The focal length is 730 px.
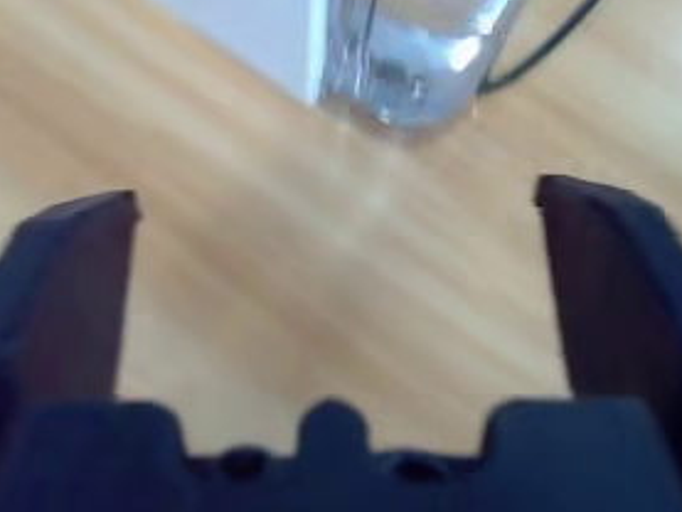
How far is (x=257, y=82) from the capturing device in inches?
15.46

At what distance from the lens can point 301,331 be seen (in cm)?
35.9

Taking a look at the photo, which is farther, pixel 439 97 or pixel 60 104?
pixel 60 104

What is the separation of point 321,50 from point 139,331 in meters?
0.160

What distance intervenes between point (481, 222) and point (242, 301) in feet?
0.426

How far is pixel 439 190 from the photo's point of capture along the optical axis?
15.15 inches

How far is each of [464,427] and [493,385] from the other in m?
0.025

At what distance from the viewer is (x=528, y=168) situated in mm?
392

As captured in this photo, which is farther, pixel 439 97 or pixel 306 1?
pixel 439 97

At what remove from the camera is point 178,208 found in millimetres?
371

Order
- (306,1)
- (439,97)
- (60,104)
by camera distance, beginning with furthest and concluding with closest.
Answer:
(60,104) → (439,97) → (306,1)

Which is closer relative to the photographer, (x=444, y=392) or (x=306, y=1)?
(x=306, y=1)

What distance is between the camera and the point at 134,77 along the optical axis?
38.8 cm

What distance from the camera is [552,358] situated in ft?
1.198

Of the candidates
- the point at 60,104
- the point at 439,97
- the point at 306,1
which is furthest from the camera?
the point at 60,104

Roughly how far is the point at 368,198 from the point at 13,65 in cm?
20.2

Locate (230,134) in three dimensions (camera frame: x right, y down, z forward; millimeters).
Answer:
(-59, -65, 384)

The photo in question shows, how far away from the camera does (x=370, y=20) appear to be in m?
0.305

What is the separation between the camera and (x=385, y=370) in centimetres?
35.7

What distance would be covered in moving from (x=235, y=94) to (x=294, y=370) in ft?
0.494

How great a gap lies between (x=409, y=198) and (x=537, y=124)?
0.278ft

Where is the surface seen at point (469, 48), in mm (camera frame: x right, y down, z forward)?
(55, -90, 313)

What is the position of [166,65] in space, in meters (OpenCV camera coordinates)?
(-0.095, -0.104, 0.392)
